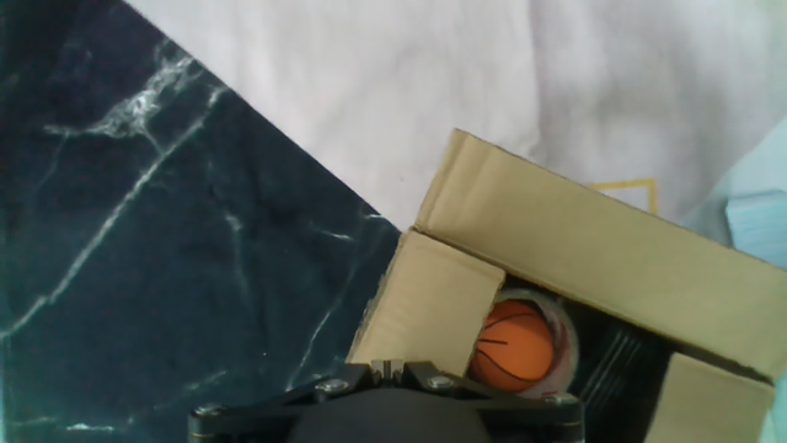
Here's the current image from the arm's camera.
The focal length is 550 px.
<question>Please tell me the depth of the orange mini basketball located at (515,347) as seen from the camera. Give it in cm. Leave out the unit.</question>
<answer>36.2</answer>
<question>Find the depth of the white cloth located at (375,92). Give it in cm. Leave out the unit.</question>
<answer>42.3</answer>
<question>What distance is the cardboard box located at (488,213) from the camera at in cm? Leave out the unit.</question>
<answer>27.0</answer>
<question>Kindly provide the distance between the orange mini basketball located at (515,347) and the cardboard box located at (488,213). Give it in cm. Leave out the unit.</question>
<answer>13.1</answer>
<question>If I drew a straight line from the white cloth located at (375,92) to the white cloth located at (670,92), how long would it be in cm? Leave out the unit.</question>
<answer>22.6</answer>
